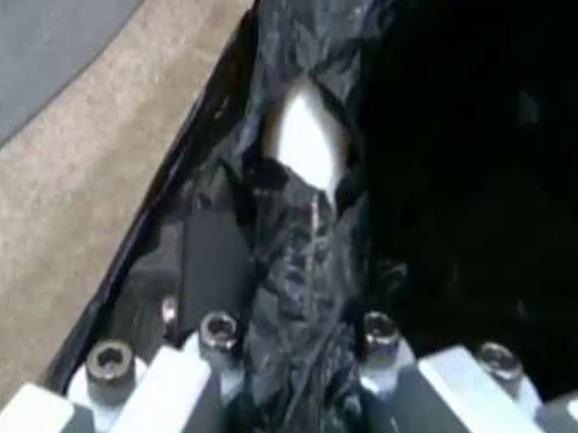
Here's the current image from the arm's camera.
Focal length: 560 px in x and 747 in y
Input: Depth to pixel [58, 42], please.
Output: 22.4 inches
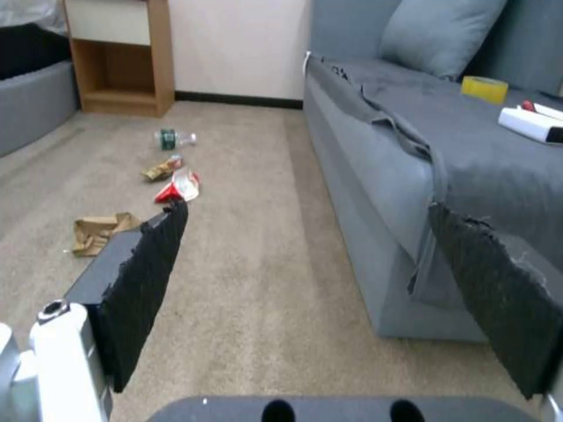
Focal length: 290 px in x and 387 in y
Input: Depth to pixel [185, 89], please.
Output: 71.4 inches
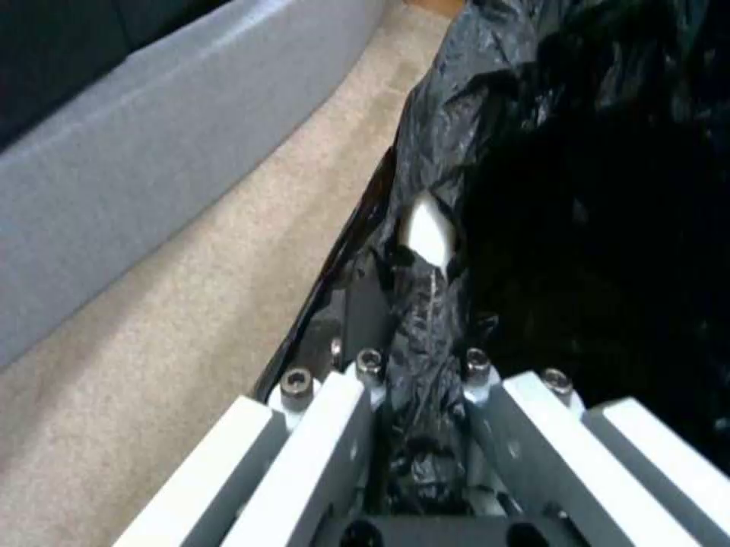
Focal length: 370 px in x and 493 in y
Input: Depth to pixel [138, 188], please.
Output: 18.2 inches
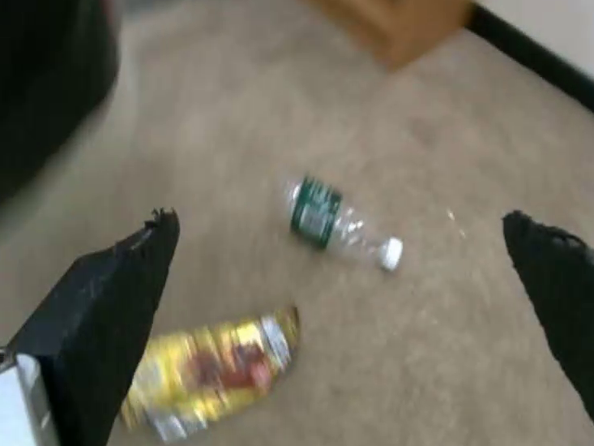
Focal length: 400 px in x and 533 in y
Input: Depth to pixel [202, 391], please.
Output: 16.3 inches
